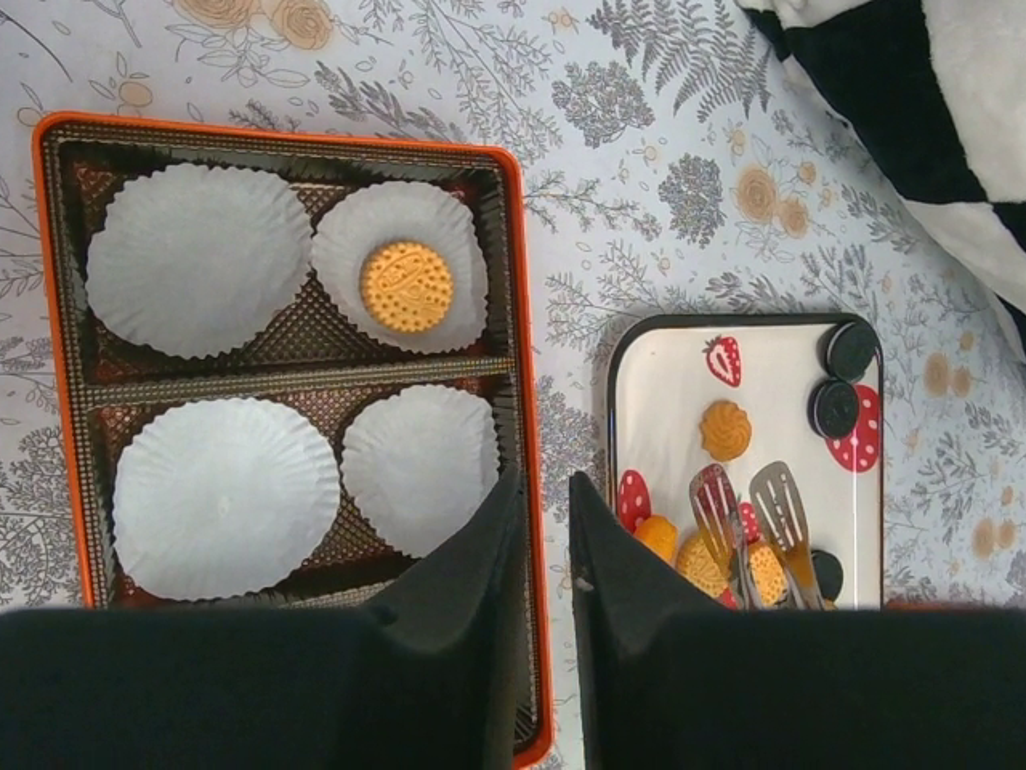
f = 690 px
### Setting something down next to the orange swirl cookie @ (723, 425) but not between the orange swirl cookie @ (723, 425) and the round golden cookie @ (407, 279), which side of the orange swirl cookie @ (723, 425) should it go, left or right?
right

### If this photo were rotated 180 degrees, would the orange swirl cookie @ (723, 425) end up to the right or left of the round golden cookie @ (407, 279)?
left

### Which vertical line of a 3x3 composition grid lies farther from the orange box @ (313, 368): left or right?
right

